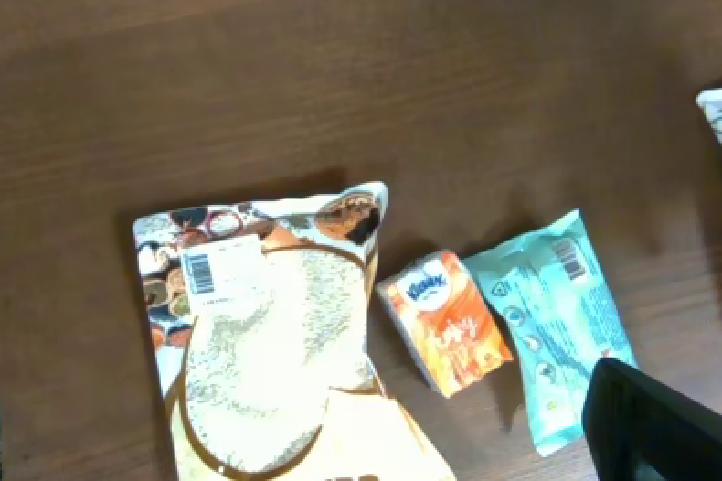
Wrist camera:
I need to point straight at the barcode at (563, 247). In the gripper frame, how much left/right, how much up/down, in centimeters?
Right by 16.4cm; down by 12.1cm.
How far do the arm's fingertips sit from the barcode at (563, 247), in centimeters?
Roughly 31.3cm.
